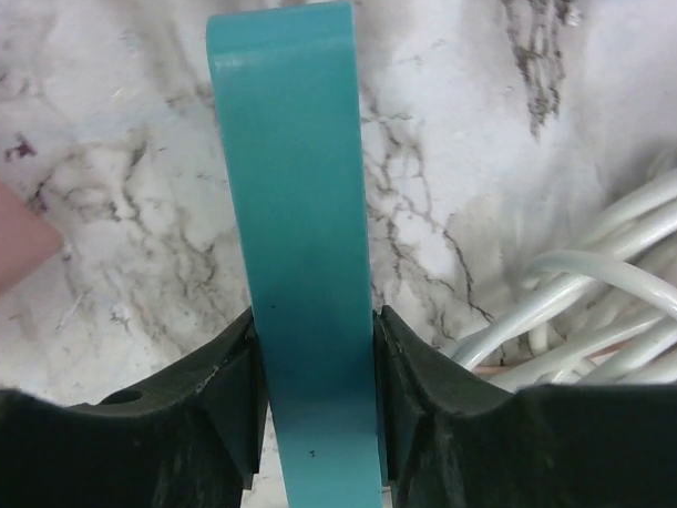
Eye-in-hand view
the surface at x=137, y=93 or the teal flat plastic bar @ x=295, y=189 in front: the teal flat plastic bar @ x=295, y=189
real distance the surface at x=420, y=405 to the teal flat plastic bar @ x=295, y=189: 55 millimeters
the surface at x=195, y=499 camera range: 69 millimeters
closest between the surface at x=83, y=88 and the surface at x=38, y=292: the surface at x=83, y=88
